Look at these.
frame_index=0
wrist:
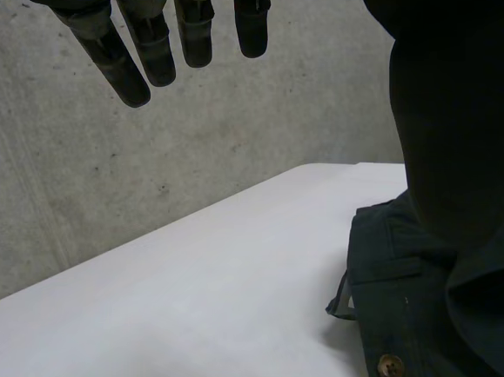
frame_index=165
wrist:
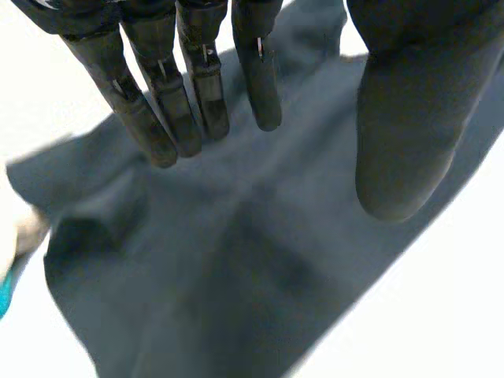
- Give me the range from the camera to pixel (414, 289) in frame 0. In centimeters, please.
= 27.4
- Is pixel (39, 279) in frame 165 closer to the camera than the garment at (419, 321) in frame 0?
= no
